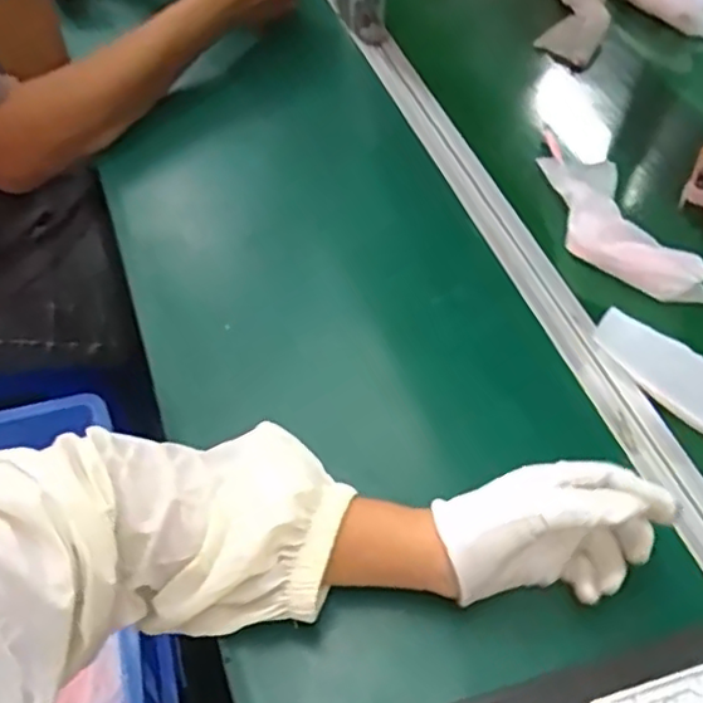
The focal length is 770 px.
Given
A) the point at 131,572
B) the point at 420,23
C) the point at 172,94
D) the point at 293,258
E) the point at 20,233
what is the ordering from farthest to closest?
the point at 420,23, the point at 20,233, the point at 172,94, the point at 293,258, the point at 131,572

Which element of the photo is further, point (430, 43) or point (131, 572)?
point (430, 43)

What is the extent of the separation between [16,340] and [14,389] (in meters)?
0.11

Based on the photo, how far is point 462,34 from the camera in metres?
1.07

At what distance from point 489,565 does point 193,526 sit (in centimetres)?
16.8

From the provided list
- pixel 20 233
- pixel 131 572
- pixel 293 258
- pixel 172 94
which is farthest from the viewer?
pixel 20 233

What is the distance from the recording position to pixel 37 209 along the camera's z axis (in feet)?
3.01

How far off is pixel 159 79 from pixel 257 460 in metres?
0.49

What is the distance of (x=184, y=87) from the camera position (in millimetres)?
829

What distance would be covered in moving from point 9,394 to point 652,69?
952mm

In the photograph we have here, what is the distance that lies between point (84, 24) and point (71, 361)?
39.5 centimetres

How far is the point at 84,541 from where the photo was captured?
0.41m

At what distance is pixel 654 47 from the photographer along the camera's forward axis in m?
0.97

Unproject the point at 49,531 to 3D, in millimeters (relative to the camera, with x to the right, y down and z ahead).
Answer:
(-148, 89, 374)

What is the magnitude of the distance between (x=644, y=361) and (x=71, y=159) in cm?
52.3

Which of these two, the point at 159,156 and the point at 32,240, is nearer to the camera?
the point at 159,156

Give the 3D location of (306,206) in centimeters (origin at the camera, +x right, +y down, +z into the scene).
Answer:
(-4.2, -13.1, 73.8)

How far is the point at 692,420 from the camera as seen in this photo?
1.765 feet

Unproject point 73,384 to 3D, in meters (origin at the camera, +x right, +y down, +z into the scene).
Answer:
(-0.352, 0.045, 0.986)

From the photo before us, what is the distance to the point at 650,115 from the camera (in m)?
1.08

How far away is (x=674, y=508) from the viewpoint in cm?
42.3

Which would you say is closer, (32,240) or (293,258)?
(293,258)

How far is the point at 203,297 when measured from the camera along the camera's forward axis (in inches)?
27.07
